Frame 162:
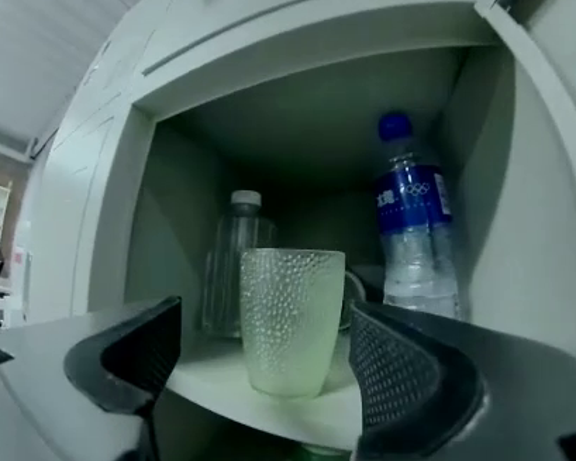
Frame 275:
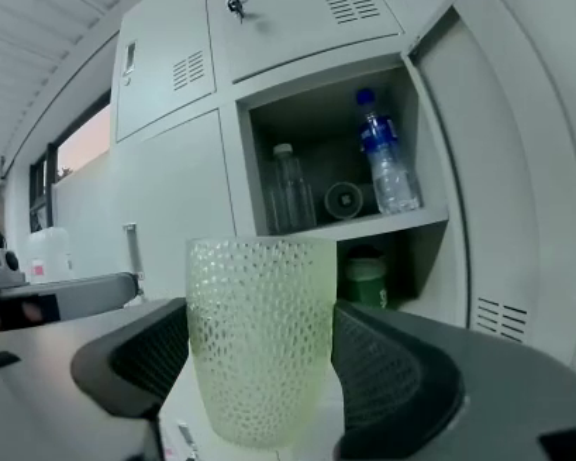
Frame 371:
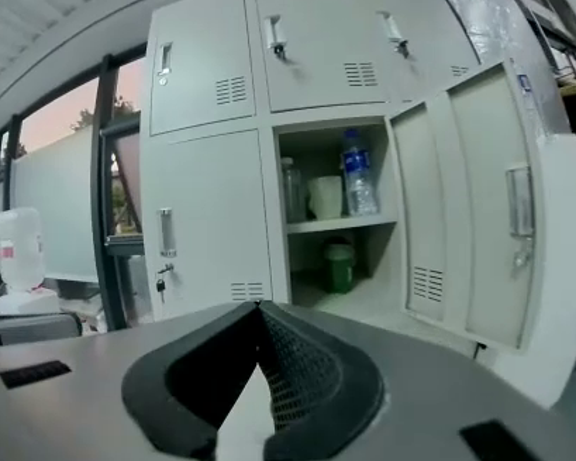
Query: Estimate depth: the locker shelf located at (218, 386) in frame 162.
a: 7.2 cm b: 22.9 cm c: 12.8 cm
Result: c
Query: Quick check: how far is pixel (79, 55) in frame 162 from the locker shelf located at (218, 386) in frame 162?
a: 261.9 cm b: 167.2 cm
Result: a
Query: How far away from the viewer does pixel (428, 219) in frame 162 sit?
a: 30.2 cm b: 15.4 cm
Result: b
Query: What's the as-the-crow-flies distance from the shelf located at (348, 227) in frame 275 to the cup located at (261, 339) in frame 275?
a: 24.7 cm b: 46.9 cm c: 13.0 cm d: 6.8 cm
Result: a
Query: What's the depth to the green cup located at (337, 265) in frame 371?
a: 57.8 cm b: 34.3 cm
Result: a
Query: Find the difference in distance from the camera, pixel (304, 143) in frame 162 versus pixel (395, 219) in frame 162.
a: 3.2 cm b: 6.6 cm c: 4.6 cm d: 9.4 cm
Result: b
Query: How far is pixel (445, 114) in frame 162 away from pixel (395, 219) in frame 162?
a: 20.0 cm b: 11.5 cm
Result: b
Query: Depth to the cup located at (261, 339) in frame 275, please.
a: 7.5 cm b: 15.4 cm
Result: a
